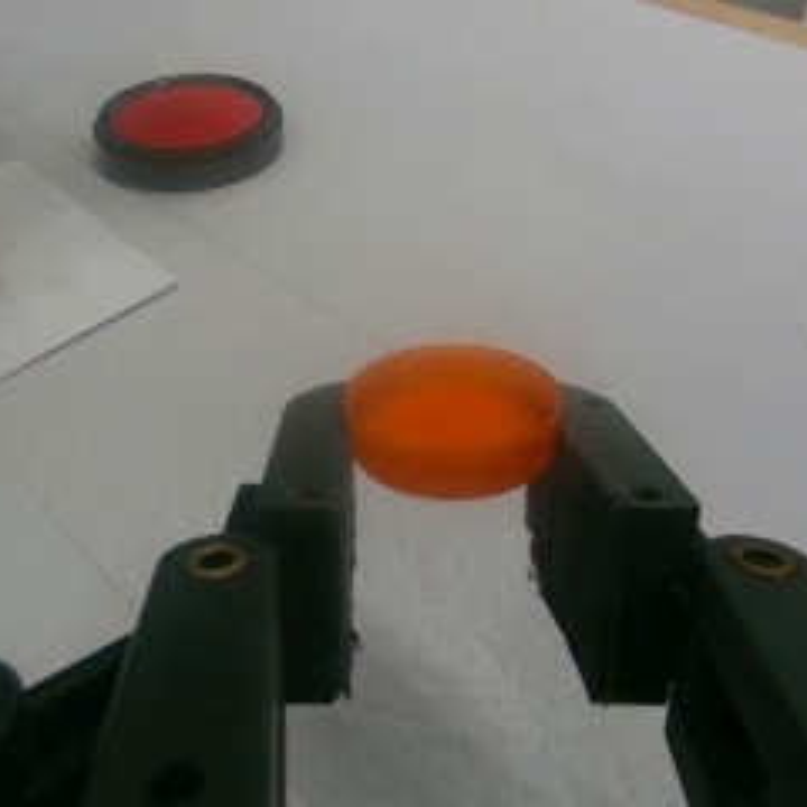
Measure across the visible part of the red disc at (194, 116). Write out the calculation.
Real size ≈ 5.5 cm
Endpoints: (116, 116), (263, 116)
Apparent size = 263 - 116 = 147 px
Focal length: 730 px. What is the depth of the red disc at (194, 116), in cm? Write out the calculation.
Distance = focal length × real size / apparent size = 730 × 5.5 / 147 = 27.3 cm
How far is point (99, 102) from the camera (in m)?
0.302
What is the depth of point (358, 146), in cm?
27.8
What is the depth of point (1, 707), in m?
0.055
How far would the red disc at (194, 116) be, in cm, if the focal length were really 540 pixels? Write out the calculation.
Distance = focal length × real size / apparent size = 540 × 5.5 / 147 = 20.2 cm
